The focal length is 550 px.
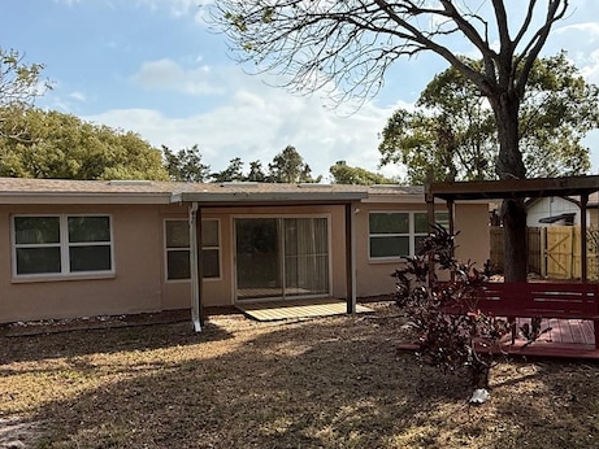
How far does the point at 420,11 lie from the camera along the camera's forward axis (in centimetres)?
1005

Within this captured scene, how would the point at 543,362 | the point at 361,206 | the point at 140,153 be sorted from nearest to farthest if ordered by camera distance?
the point at 543,362
the point at 361,206
the point at 140,153

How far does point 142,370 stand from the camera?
22.3ft

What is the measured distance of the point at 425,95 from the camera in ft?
77.9

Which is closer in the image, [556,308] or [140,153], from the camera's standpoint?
[556,308]

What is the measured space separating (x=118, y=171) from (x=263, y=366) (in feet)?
76.6

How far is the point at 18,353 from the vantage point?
805 cm

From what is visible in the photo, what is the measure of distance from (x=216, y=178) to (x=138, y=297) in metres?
42.0

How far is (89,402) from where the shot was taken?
5541mm

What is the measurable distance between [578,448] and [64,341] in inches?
297

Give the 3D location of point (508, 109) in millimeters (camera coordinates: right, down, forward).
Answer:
(3690, -2024, 9455)

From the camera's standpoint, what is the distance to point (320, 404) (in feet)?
16.8

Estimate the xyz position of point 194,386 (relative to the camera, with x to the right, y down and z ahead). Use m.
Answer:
(-1.13, 1.75, 5.95)

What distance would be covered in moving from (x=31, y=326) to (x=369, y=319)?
6061 millimetres

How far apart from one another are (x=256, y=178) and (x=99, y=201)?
4079 cm

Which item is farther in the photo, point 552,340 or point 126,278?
point 126,278

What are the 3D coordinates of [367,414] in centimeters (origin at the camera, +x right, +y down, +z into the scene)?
(60, 169, 477)

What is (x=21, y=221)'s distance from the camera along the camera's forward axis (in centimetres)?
1050

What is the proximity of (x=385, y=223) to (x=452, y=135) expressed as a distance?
1208 centimetres

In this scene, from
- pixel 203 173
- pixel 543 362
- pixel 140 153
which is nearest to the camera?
pixel 543 362

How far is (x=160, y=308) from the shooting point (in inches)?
448

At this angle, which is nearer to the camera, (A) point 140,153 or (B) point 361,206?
(B) point 361,206

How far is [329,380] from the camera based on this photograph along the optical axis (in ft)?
19.2
